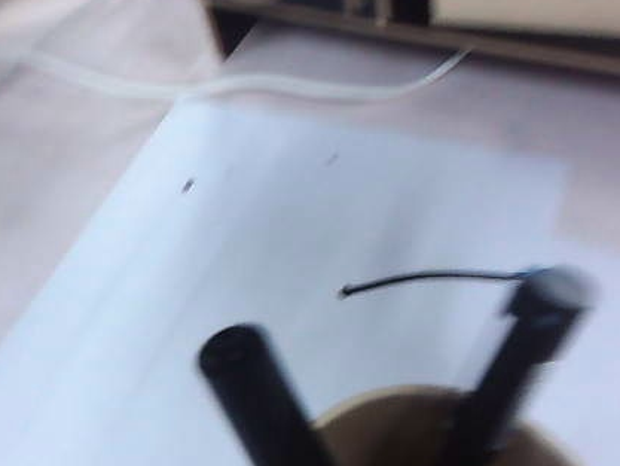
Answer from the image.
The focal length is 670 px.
Operator: Need to know the nearer one: the slimmer black pen at (506,366) or the spot at (400,12).
Robot: the slimmer black pen at (506,366)
Operator: Estimate depth: the marker at (283,441).
Robot: 5.3 inches
Operator: distance camera the spot at (518,301)
Robot: 5.3 inches
Operator: Estimate depth: the spot at (442,271).
Robot: 11.6 inches
